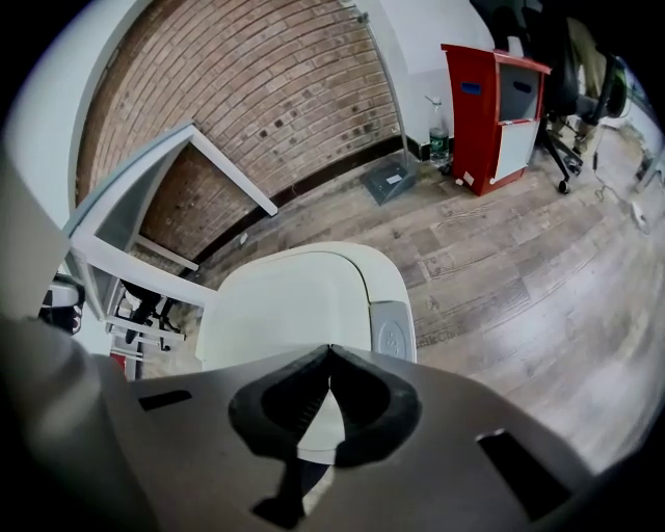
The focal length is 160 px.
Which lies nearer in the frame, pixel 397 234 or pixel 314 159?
pixel 397 234

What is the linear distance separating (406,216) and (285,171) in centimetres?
73.2

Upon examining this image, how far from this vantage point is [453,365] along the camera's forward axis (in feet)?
1.12

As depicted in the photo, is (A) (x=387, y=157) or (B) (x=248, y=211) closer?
(A) (x=387, y=157)

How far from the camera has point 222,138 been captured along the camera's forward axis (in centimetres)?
57.9

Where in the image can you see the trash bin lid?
(292, 296)

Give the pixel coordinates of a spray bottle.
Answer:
(436, 134)

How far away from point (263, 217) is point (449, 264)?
1148mm

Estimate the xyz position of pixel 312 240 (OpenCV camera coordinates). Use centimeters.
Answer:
(-9.2, -14.3, 76.3)

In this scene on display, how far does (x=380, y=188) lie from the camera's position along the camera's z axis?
0.71 m

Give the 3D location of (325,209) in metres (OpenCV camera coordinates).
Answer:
(-0.028, -0.324, 0.814)

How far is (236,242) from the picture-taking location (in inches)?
44.20

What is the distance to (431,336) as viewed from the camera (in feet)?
1.33

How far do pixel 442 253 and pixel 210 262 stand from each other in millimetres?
1666

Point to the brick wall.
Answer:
[261,95]

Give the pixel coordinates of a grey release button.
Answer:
(394, 336)

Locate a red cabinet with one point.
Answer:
(488, 99)

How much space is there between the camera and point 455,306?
40.3cm

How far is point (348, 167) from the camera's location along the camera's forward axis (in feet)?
2.83

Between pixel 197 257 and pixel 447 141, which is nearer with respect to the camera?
pixel 447 141

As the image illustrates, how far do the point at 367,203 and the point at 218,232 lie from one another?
3.773 ft

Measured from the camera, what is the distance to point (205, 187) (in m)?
0.77
